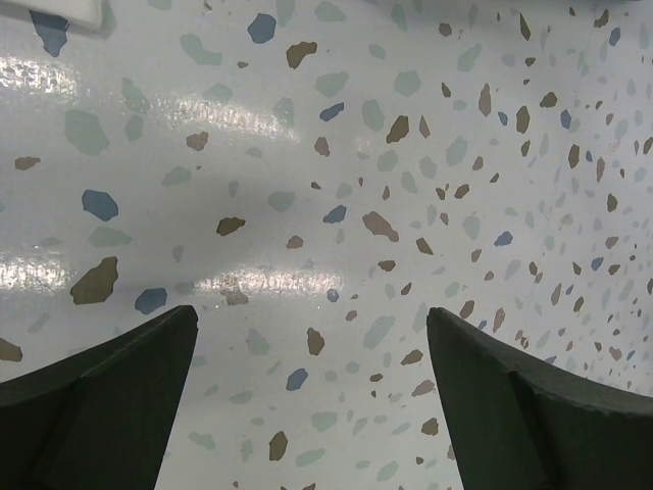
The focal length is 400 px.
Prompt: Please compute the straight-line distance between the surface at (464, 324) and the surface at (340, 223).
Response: ~125 mm.

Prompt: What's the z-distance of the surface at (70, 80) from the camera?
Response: ~164 mm.

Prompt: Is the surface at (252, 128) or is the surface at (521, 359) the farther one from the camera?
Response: The surface at (252, 128).

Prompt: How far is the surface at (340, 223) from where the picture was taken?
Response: ~236 mm.

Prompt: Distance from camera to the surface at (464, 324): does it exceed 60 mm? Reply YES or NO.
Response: YES.

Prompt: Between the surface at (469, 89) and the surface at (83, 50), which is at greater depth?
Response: The surface at (469, 89).

